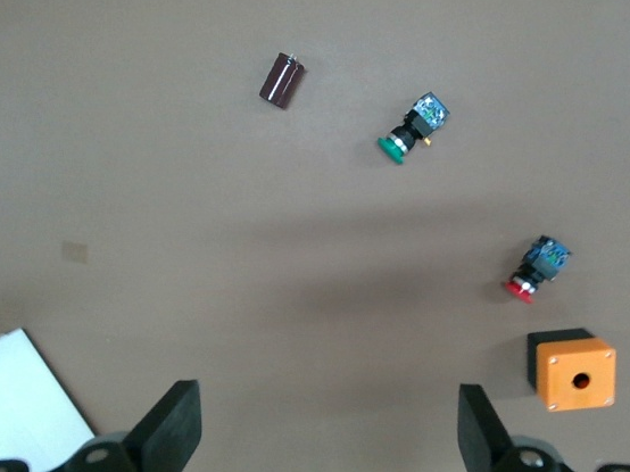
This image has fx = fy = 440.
[request] how much to nudge the hand left or right for the small orange block
[reply] 25.3 cm to the right
[request] What's the forward offset of the small orange block from the fingertips along the tool axis?
[reply] 31.8 cm
